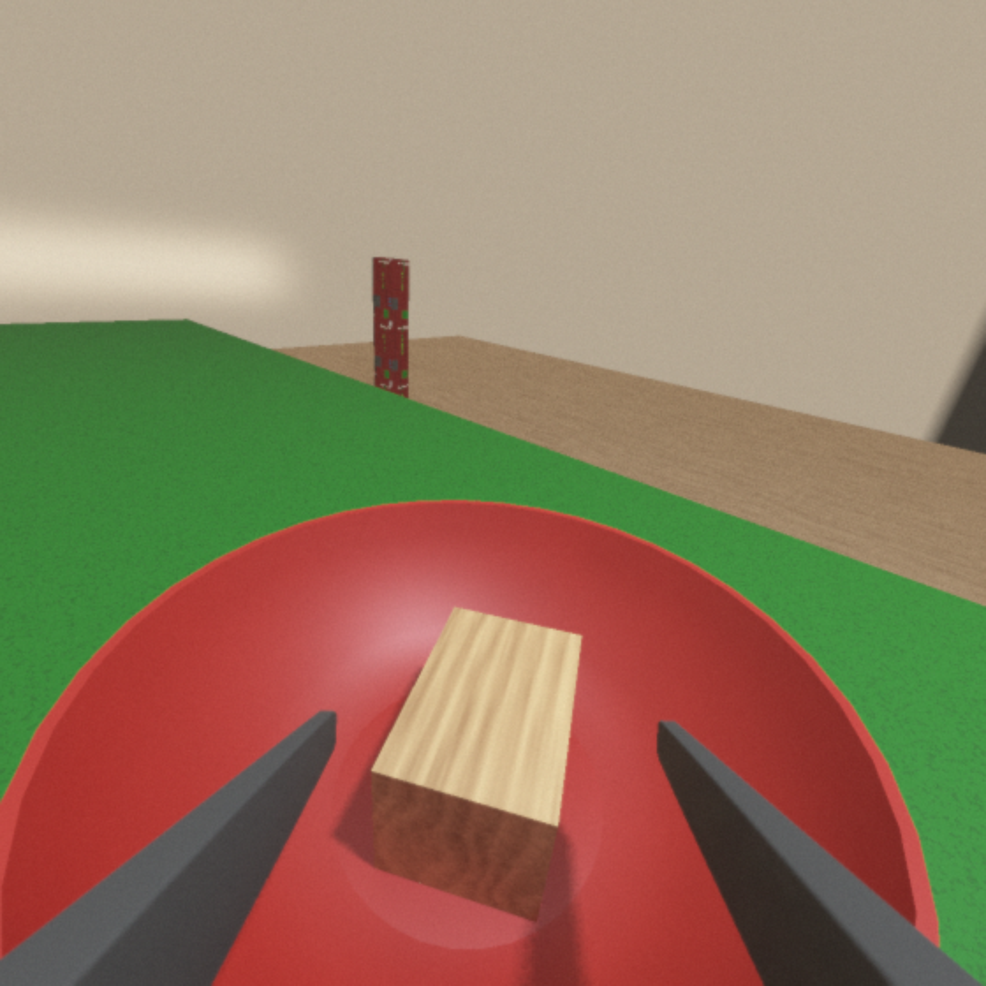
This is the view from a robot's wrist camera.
Is the bowl located at <361, 661> beyond where the jaws end up after a 4in advance along their pointing direction? No
Quick one: in the hand's frame, is the block located at <479, 763> up or down from the tool line, and how far? Down by 0.4in
If the jaws kept going straight ahead, would they pass within 1.1in of the bowl located at <361, 661>? No
Does the spot at pixel <467, 664> lie closer than 2in to the tips of the claw? Yes
What left-right and up-down translation of the end effector aligns it with the spot at pixel <178, 784>, leaving depth alone? Left by 3.0in and down by 0.7in
how far forward along the gripper's pointing direction is the spot at pixel <817, 629> relative to the finger tips Approximately 4.9in
